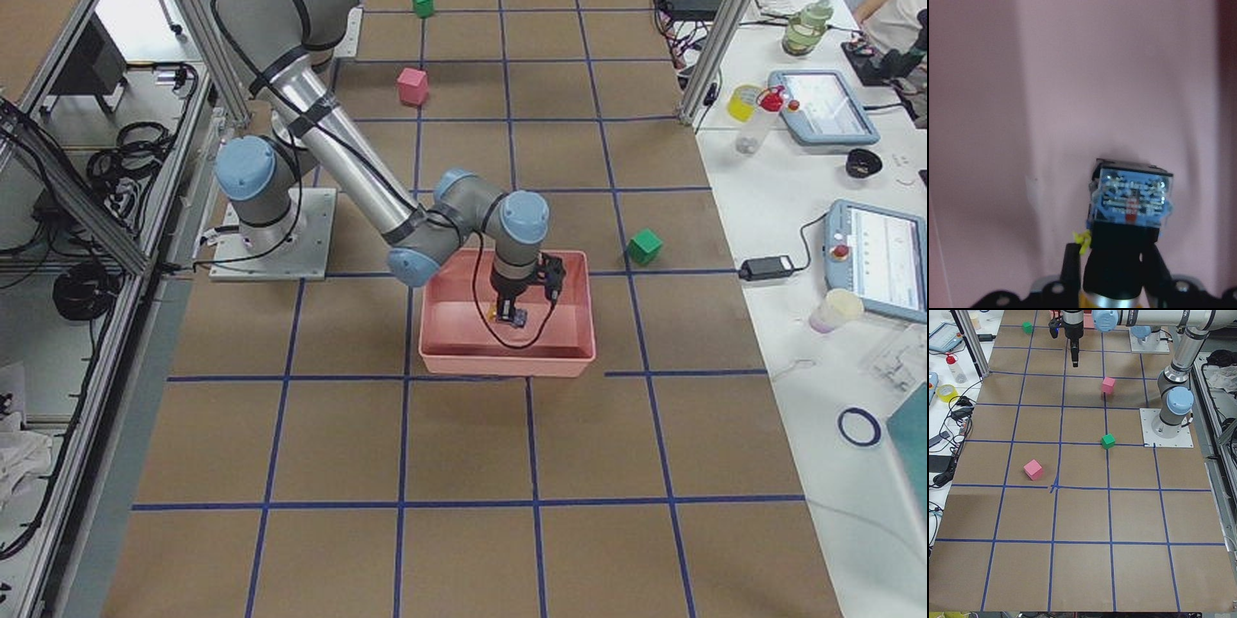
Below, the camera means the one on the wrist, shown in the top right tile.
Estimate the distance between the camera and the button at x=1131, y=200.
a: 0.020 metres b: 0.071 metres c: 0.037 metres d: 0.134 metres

d

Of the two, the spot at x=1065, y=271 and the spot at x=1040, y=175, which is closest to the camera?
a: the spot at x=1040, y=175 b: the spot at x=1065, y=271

b

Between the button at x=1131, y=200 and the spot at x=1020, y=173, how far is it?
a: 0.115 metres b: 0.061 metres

b

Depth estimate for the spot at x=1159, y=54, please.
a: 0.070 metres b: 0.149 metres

b

